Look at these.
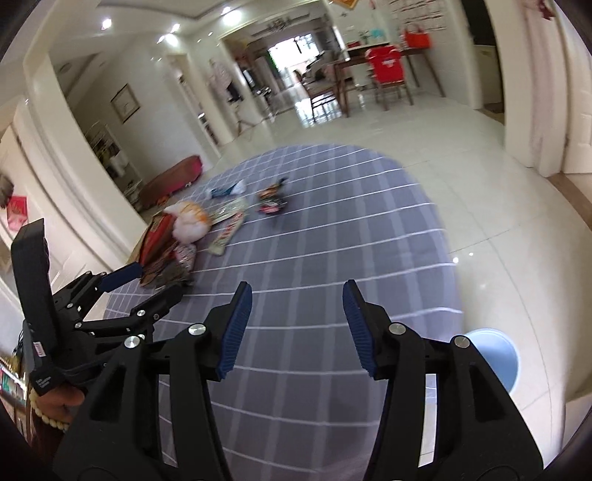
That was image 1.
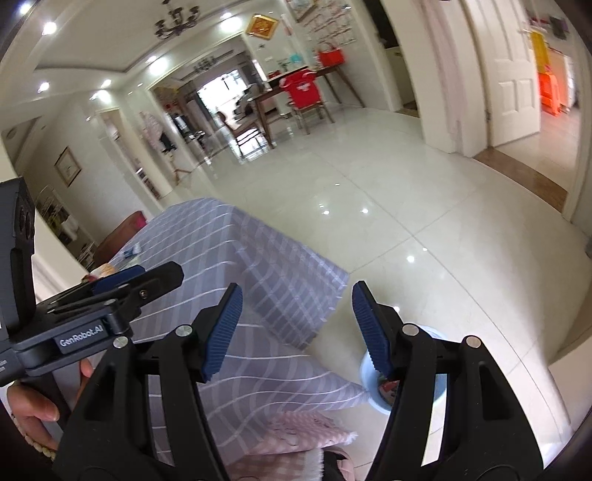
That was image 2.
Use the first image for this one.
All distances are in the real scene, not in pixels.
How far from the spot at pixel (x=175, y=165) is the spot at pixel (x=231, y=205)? 3.17 m
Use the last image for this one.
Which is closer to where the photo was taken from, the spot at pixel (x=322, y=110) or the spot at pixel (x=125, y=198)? the spot at pixel (x=125, y=198)
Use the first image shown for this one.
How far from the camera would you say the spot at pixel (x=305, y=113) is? 3.45 m
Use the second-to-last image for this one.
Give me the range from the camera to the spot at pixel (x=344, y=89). 2.41 m
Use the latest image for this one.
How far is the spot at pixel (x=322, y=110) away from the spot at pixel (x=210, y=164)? 2.16 m
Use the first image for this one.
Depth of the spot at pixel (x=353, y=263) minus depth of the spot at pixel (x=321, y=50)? -3.71 m
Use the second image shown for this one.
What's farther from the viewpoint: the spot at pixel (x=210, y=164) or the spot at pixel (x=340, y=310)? the spot at pixel (x=210, y=164)
